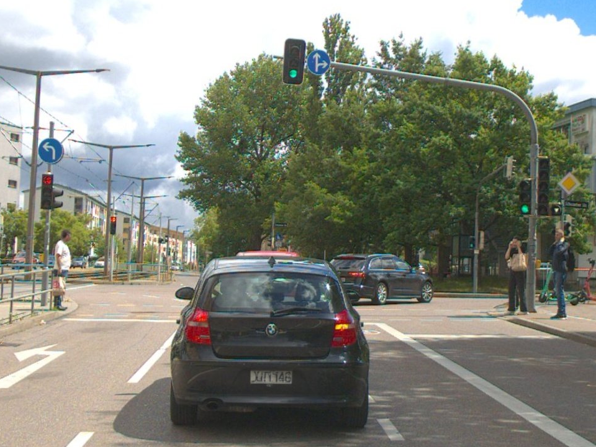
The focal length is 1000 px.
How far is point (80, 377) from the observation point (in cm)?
1172

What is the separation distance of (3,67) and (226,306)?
42.9 m

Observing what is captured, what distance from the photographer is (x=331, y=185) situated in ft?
216

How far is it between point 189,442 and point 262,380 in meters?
0.74

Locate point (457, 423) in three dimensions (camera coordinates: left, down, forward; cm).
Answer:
(-144, 171, 901)

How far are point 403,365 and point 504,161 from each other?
3924cm

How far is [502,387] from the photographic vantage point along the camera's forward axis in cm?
1138

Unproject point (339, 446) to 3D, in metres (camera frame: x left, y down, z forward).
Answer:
(-0.33, 1.67, 7.86)

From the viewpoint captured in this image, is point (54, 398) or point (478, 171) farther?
point (478, 171)

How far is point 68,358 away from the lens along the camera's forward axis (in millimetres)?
13553

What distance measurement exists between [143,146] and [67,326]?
59686 mm

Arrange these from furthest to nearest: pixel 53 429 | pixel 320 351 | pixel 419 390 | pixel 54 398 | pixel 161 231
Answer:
pixel 161 231 > pixel 419 390 > pixel 54 398 > pixel 53 429 > pixel 320 351

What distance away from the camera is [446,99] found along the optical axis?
179 ft

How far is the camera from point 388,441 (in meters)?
8.14

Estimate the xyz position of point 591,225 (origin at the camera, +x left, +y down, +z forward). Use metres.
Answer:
(-15.64, 0.09, 53.49)

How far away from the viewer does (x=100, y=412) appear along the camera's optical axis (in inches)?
361

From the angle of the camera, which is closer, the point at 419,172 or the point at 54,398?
the point at 54,398

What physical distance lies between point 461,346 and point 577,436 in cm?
769

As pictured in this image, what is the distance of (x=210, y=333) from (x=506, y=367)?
255 inches

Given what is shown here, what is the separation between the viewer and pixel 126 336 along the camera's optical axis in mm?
16903

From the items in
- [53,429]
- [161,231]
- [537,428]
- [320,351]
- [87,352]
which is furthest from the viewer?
[161,231]

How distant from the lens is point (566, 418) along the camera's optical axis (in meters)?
9.46

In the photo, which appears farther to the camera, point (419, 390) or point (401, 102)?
point (401, 102)
